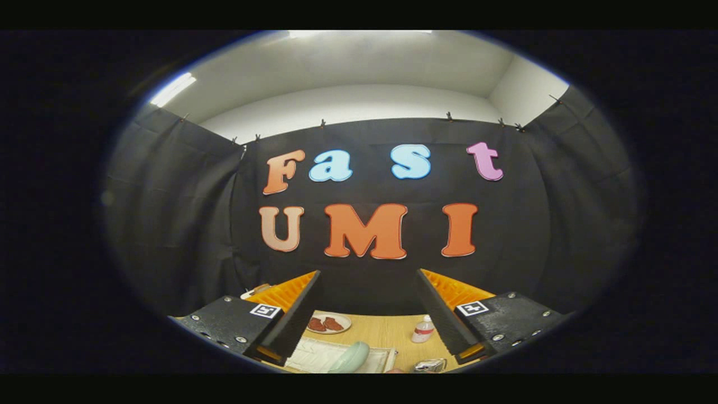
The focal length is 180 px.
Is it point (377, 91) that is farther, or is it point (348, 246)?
point (377, 91)

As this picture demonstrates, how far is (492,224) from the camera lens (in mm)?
675

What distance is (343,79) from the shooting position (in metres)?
1.640

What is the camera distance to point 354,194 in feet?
2.646

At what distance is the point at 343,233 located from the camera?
77.2cm

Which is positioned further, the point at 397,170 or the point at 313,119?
the point at 313,119

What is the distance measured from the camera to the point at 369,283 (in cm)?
72.3

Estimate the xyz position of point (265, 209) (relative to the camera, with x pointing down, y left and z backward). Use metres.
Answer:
(0.001, 0.532, -0.893)

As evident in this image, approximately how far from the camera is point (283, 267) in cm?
81.4

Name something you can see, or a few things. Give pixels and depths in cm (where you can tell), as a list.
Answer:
- whitish dish rack (314, 353)
- small bottle (422, 330): 48.9 cm
- pale green plate (350, 359)
- small white dish (345, 320): 65.8 cm
- table (387, 334): 58.4 cm

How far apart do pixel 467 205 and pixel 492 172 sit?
0.259 metres

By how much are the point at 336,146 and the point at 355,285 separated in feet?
2.492

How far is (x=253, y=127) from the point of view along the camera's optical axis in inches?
63.51

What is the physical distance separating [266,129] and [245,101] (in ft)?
2.785

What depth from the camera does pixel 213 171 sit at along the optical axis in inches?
31.71

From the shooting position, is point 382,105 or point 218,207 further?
point 382,105

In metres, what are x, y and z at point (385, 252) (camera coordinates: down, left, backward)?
(0.201, -0.088, -0.731)

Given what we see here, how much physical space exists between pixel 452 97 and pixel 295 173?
7.196ft
